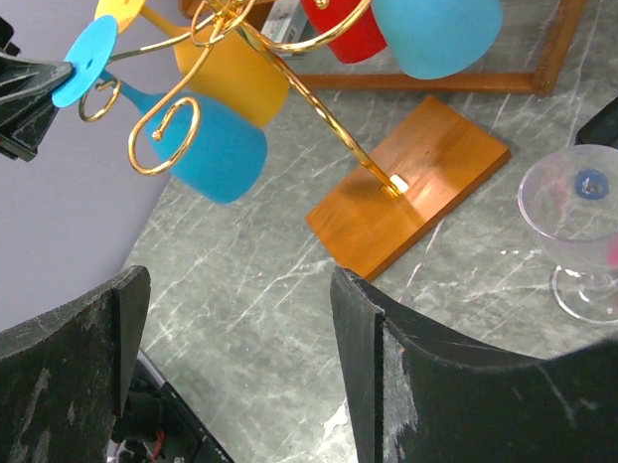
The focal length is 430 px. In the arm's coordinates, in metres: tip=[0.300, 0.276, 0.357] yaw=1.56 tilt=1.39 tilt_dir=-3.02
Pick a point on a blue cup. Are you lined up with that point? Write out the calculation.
Blue cup: pixel (439, 21)
Going straight down, the gripper lands at: (478, 380)
Offset right in the picture: about 0.071 m, ignoring height (the point only appears left of the landing spot because of the viewpoint)
Offset up in the picture: about 0.196 m
Picture right, in the arm's axes = (cos(yaw), sin(yaw)) = (cos(1.56), sin(1.56)) = (0.011, 1.000)
Picture up, in the arm's axes = (-sin(yaw), cos(yaw)) = (-1.000, 0.011)
Move = offset right * picture right + offset up * picture up = 0.071 * (0.011, 1.000) + 0.196 * (-1.000, 0.011) = (-0.195, 0.073) m
New position = tip + move = (0.300, 0.276) + (-0.195, 0.073) = (0.105, 0.349) m
Distance to move = sqrt((-0.195)^2 + 0.073^2) = 0.208 m
Lined up (within 0.02 m)? 0.208 >= 0.02, so no
